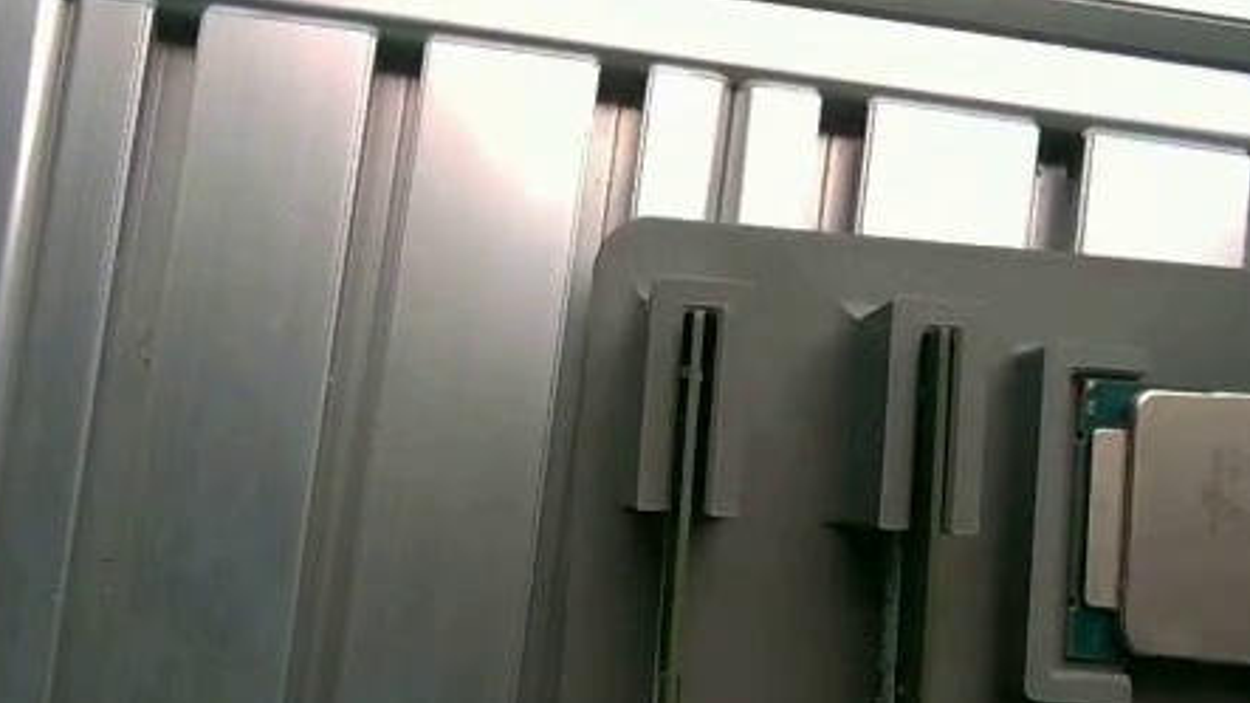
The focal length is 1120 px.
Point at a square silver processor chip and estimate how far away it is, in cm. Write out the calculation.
Position in the image: (1245, 481)
Endpoints: (1234, 661), (1249, 396)
Size in pixels = √((1249 − 1234)² + (661 − 396)²) = 265 px
Real size ≈ 4.2 cm
Depth = focal length × real size / size in pixels = 1120 × 4.2 / 265 = 17.8 cm
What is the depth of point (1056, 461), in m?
0.178
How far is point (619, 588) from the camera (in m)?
0.188
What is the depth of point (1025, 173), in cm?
19.9
